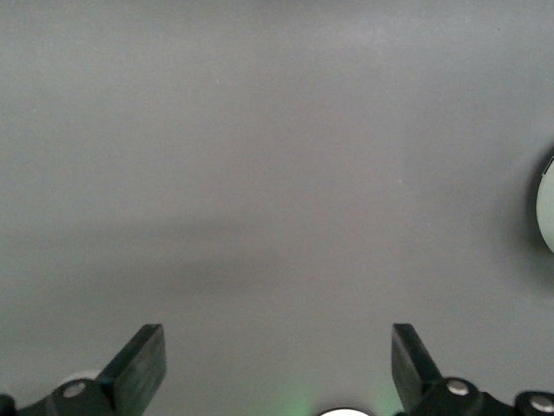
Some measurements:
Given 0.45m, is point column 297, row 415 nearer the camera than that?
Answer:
No
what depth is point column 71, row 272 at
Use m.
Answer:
0.654m
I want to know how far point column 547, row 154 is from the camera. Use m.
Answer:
0.563m
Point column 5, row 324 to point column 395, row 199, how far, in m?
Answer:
0.689m
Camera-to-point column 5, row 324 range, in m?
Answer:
0.687m
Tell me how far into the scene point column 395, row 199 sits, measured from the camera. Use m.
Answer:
0.595m
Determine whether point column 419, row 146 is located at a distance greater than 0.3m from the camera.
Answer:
Yes
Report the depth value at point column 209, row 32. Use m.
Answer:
0.542m
